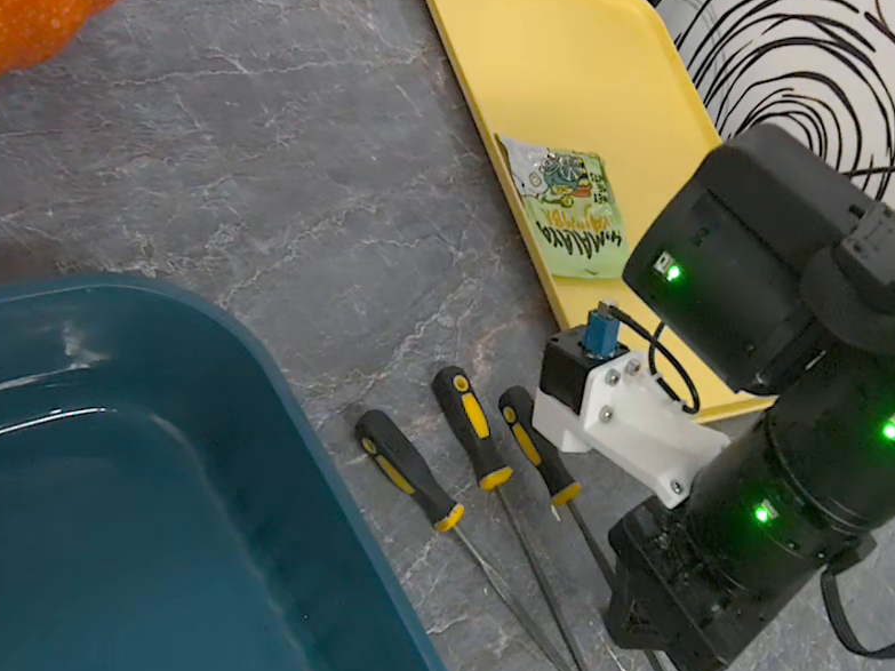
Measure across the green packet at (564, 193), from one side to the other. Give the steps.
Real size ≈ 8.8 cm
Edges: (549, 148), (592, 277)
Apparent size = √((592 - 549)² + (277 - 148)²) = 136 px
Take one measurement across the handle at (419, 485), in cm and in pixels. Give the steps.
Real size ≈ 6.2 cm
Edges: (363, 415), (453, 527)
Apparent size = √((453 - 363)² + (527 - 415)²) = 144 px
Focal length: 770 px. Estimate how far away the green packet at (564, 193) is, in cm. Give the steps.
Distance from the camera = focal length × real size / apparent size = 770 × 8.8 / 136 = 49.8 cm
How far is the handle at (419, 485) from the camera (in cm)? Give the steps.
Distance from the camera = focal length × real size / apparent size = 770 × 6.2 / 144 = 33.2 cm
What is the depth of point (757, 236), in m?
0.24
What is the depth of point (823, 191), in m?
0.24
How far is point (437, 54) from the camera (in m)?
0.51
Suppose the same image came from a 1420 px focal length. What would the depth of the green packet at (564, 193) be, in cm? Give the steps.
Distance from the camera = focal length × real size / apparent size = 1420 × 8.8 / 136 = 91.9 cm
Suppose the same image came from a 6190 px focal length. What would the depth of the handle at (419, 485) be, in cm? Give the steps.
Distance from the camera = focal length × real size / apparent size = 6190 × 6.2 / 144 = 266.5 cm
